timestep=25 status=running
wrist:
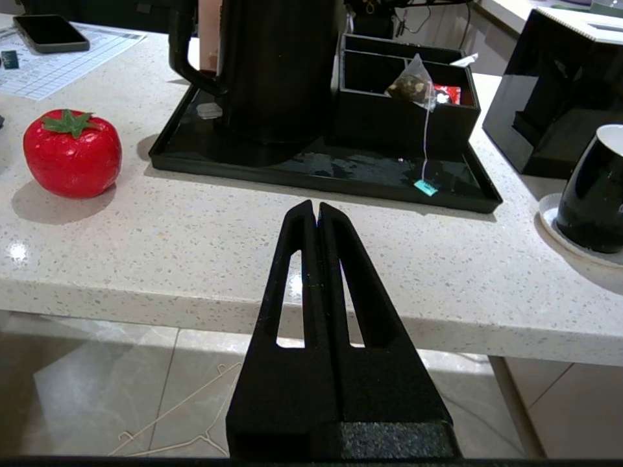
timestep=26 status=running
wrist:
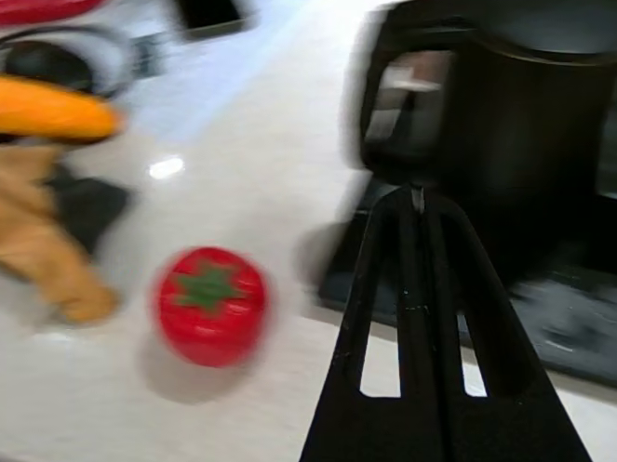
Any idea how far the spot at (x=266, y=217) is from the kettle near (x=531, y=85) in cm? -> Somewhere around 24.4cm.
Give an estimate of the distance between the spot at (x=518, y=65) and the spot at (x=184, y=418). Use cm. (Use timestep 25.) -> Looks like 105.8cm.
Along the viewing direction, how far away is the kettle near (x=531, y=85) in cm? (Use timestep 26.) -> That's 32.8cm.
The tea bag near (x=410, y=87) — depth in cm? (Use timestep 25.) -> It's 50.3cm away.
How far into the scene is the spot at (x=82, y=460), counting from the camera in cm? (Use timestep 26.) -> Approximately 38.7cm.
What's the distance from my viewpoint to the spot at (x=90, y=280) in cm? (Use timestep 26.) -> 43.7cm from the camera.
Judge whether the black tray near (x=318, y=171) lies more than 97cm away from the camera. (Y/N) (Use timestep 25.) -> N.
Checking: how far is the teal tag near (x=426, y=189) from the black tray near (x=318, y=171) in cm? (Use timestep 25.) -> Somewhere around 11.3cm.
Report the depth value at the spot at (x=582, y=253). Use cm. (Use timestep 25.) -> Maybe 41.0cm.
